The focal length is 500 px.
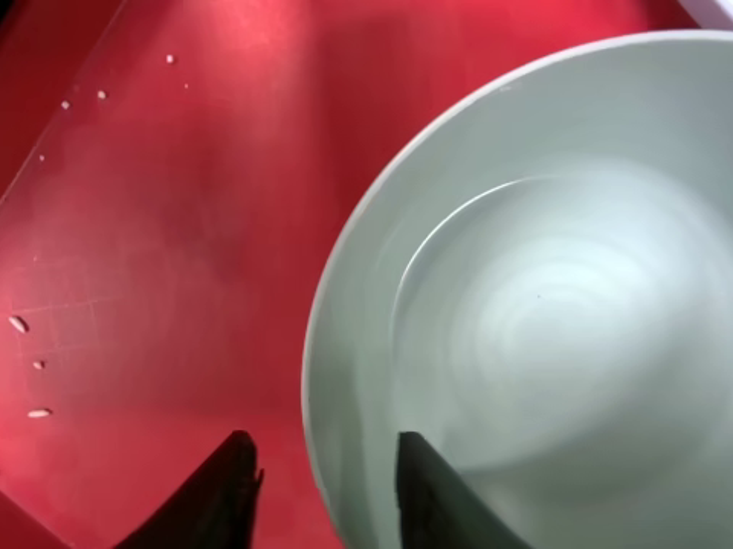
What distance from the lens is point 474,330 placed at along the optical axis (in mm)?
124

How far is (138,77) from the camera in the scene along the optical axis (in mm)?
131

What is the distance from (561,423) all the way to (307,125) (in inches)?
3.94

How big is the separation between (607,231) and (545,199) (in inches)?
0.66

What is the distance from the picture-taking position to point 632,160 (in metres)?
0.112

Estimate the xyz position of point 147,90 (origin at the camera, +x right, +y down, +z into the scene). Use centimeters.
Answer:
(-6.0, -5.1, 13.1)

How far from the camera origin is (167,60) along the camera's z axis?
13.0 centimetres

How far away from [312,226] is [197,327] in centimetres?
4.3

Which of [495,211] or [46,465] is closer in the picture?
[495,211]

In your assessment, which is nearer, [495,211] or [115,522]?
[495,211]

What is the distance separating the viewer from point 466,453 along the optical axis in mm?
127

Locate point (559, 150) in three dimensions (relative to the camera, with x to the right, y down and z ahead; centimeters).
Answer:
(4.1, -2.7, 11.0)

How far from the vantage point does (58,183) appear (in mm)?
133

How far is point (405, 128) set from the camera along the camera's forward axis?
131 millimetres

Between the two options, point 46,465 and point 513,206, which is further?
point 46,465

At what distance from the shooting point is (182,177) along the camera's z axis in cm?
13.2

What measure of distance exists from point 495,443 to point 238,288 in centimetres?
7.8
